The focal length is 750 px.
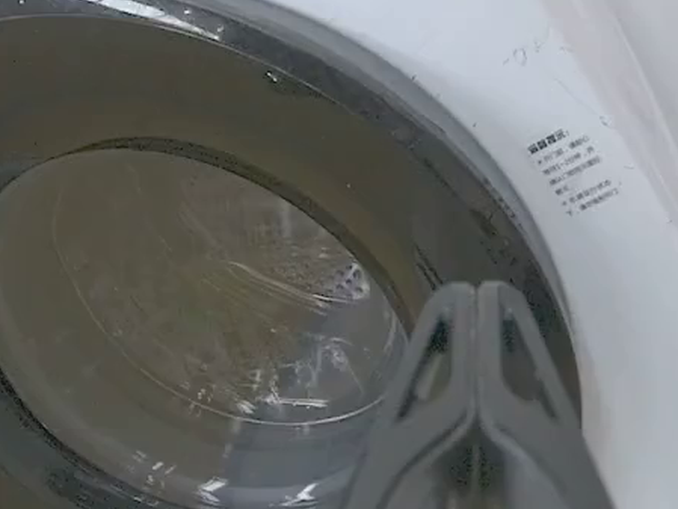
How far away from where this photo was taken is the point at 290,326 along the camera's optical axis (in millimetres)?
544

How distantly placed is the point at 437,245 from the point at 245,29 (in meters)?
0.135

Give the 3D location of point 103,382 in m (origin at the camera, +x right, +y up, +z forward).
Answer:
(-0.174, -0.097, 0.593)

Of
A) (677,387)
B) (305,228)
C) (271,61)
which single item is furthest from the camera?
(305,228)

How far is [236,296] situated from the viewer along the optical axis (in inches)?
21.42

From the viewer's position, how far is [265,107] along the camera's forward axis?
1.193 feet

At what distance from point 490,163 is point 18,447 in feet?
1.400

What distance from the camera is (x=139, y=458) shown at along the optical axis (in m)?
0.608

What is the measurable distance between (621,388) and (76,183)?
1.186ft

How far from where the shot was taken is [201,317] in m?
0.562

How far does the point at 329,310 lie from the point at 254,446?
0.148 meters

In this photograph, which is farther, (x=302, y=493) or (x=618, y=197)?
(x=302, y=493)

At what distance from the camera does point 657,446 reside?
1.450 feet

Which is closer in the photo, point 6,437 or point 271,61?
point 271,61

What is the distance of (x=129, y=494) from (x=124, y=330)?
0.430 feet

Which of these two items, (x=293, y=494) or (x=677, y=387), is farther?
(x=293, y=494)

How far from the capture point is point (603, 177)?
36.2cm

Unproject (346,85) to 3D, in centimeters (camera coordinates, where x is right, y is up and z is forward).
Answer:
(0.4, 7.7, 34.3)

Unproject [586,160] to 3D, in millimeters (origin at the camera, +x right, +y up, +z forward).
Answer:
(124, 48, 361)

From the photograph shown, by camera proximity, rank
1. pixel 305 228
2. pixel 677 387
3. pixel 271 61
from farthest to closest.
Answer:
pixel 305 228, pixel 677 387, pixel 271 61

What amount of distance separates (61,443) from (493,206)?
410mm

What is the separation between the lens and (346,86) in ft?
1.124

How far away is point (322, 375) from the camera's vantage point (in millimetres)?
555
